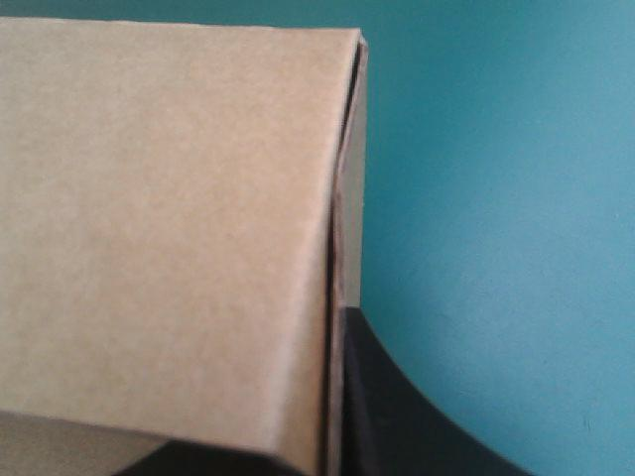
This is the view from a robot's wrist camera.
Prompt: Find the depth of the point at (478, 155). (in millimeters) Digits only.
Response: 271

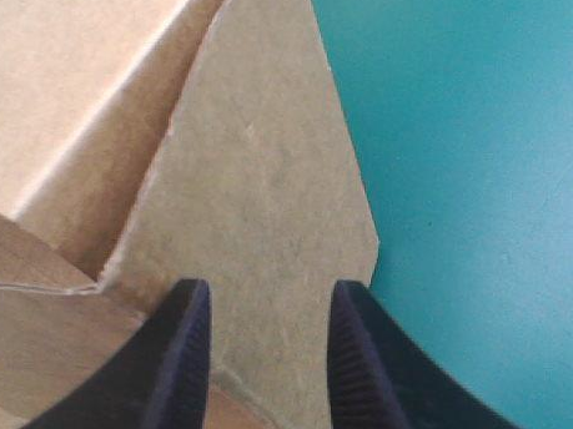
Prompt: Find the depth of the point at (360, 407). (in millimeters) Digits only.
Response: 95

